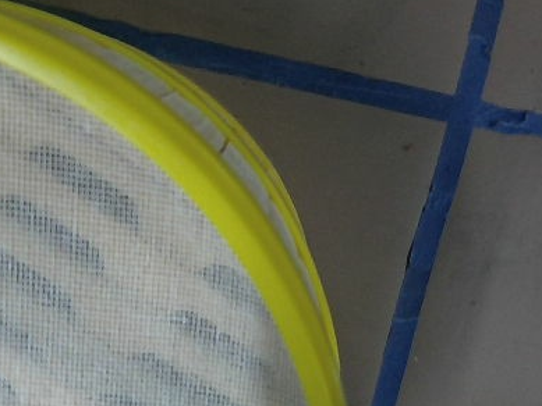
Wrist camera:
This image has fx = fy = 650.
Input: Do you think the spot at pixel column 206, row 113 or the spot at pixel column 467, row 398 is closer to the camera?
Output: spot at pixel column 206, row 113
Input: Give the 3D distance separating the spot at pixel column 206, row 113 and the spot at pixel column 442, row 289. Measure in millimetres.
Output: 144
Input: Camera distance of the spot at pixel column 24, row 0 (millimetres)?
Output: 229
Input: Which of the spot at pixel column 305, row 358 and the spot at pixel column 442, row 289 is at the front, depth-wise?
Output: spot at pixel column 305, row 358
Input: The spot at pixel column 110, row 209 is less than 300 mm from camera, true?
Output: Yes
